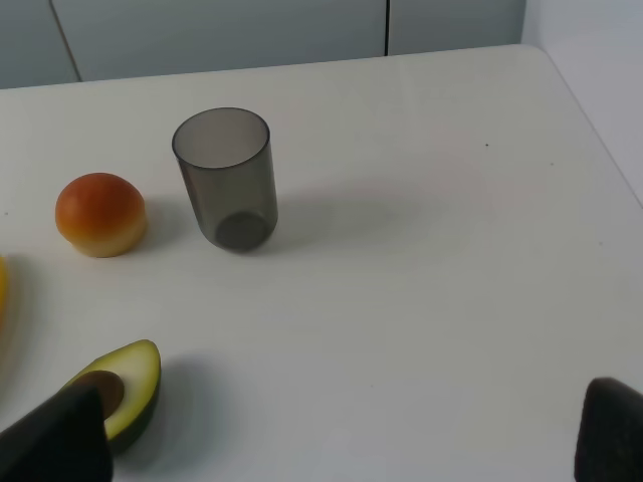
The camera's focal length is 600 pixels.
The longest visible dimension of the cup is 11.0 centimeters.
The width of the cup is 6.4 centimeters.
The fruit is roughly 6.7 centimeters across.
